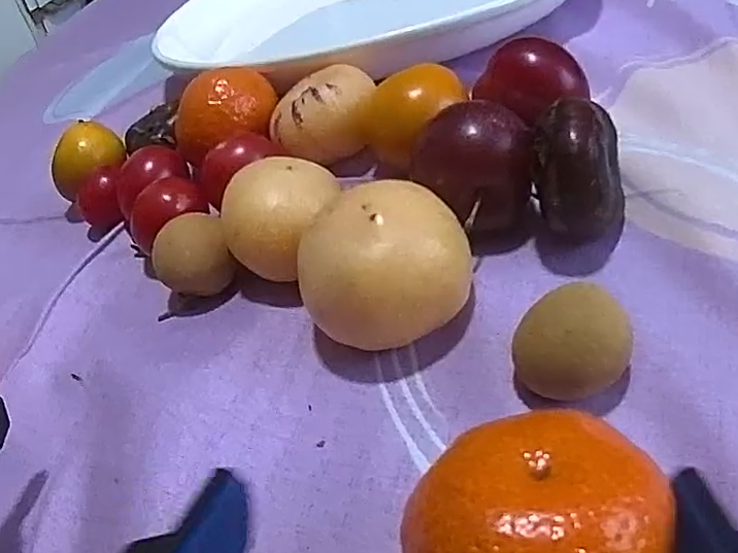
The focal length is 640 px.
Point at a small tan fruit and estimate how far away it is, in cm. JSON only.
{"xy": [574, 340], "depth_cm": 13.9}
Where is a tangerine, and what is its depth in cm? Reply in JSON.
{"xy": [540, 530], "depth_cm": 8.9}
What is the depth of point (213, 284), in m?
0.194
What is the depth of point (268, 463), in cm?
15.4
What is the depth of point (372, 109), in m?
0.209
